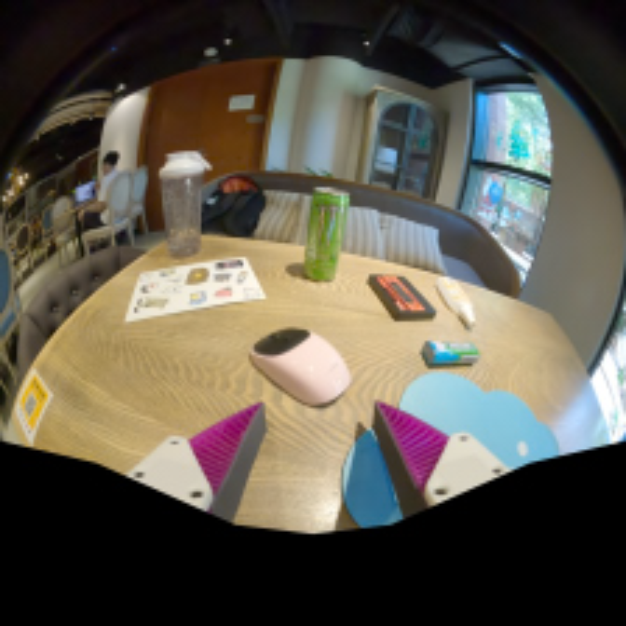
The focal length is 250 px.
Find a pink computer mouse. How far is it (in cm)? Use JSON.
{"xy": [303, 364], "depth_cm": 21.8}
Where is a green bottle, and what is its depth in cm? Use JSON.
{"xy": [328, 208], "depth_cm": 34.0}
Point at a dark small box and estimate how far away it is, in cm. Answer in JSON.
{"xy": [398, 297], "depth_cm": 37.1}
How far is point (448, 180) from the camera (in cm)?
190.8
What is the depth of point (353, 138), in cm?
216.8
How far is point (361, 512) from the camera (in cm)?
13.1
